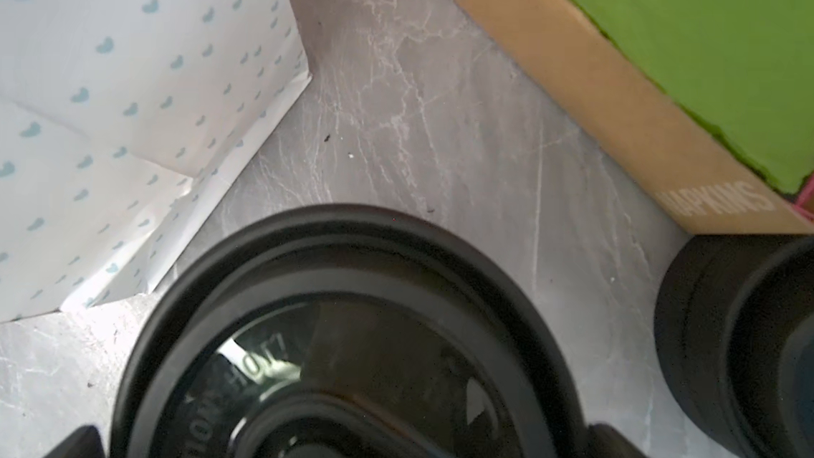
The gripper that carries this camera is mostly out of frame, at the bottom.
* **hand lateral shift for the box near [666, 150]:** right by 109 millimetres
* **wrist-cam vertical offset from the gripper axis to the box:** up by 22 millimetres
* **fingers to the box forward along the tool axis:** 89 millimetres
